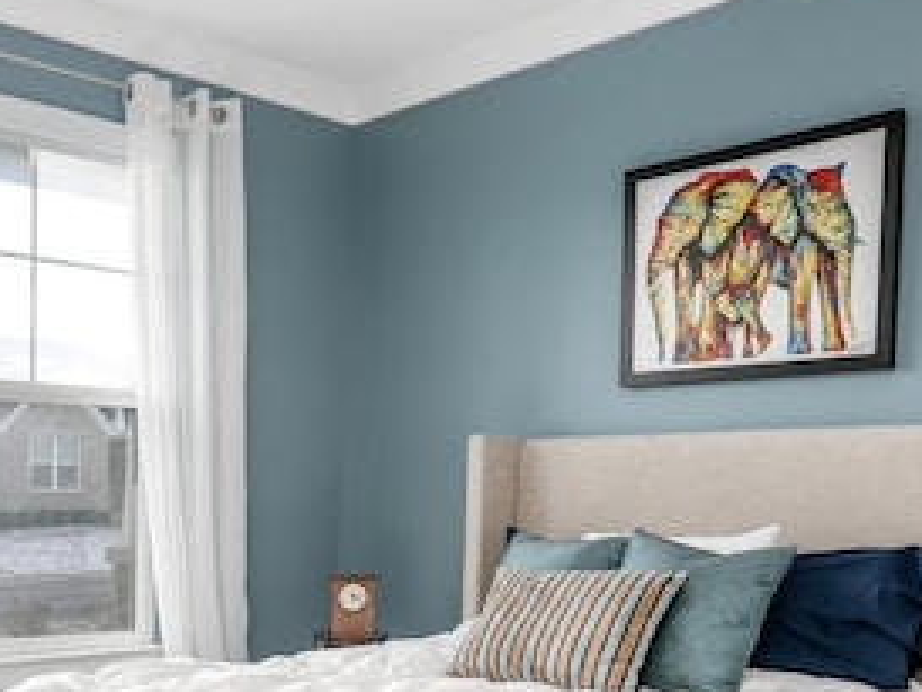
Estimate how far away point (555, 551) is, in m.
3.12
